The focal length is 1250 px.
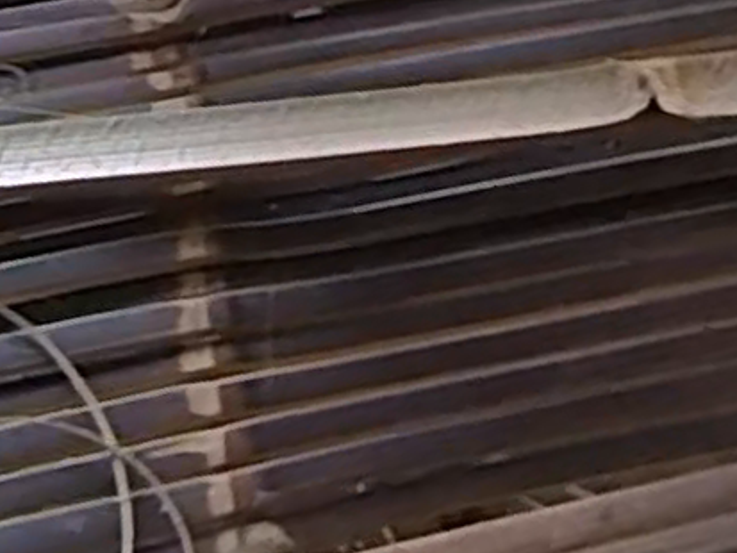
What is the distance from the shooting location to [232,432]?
42.3cm

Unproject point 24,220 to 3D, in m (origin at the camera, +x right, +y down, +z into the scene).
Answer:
(-0.123, -0.020, 0.435)

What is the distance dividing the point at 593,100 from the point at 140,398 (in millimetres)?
190

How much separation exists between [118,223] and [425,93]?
12.0 cm

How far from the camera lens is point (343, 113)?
44.3 centimetres

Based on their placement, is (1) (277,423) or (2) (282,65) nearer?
(1) (277,423)

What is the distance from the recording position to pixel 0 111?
1.516ft

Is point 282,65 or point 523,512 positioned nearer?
point 523,512

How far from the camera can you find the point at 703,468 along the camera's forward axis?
0.452m

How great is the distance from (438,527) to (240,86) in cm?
18.0

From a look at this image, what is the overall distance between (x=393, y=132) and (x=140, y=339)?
115 millimetres

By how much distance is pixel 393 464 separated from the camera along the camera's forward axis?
17.12 inches

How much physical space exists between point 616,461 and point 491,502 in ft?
0.155

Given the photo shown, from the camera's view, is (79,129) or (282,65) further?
(282,65)

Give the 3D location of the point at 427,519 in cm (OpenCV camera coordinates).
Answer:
(1.9, 8.0, 42.9)

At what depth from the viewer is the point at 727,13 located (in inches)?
20.77

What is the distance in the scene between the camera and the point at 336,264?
456 mm

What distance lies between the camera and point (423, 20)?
20.24 inches

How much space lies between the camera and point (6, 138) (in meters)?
0.429

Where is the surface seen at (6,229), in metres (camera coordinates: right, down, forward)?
(-0.129, -0.016, 0.433)

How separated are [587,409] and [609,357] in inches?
0.87
